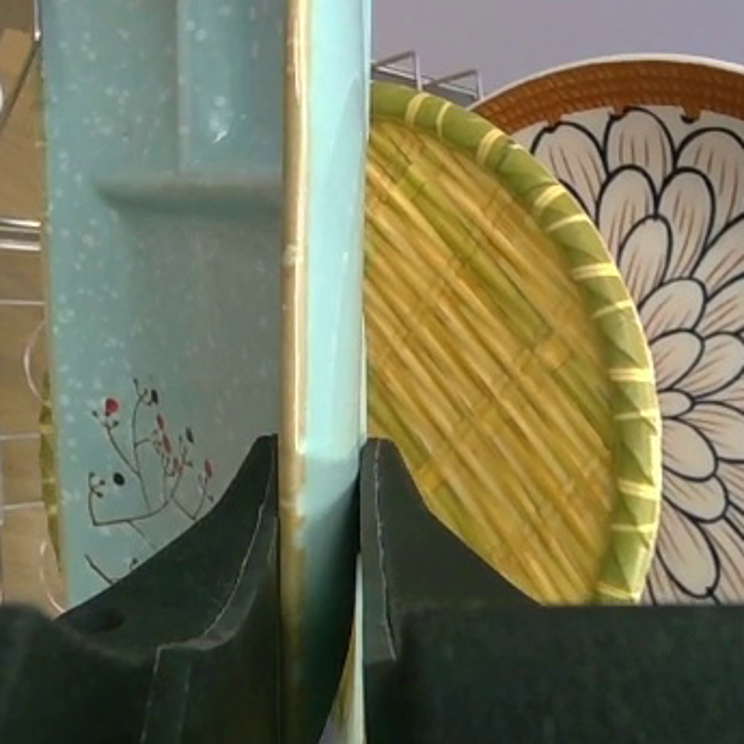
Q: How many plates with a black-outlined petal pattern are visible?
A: Just one
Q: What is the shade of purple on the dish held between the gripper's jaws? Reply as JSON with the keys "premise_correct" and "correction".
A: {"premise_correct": false, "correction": "The dish between the jaws is light blue-green, not purple."}
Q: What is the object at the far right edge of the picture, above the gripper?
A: It is a round plate decorated with large flower petals and a brown rim.
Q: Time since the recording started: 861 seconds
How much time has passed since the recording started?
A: 861 seconds have passed since the recording started.
Q: Quick check: fingertips to the spot @ (167, 145), along the approach axis, how far (meters)? No need to be exact.
A: 0.07 m
Q: Tell me the sideways offset of the spot @ (167, 145) relative to the end effector. In meters, please. No need to be exact.
A: Left 0.04 m
Q: How long is a straight line from the fingertips to the yellow woven plate @ (501, 382) (meters)? No need to be exact.
A: 0.06 m
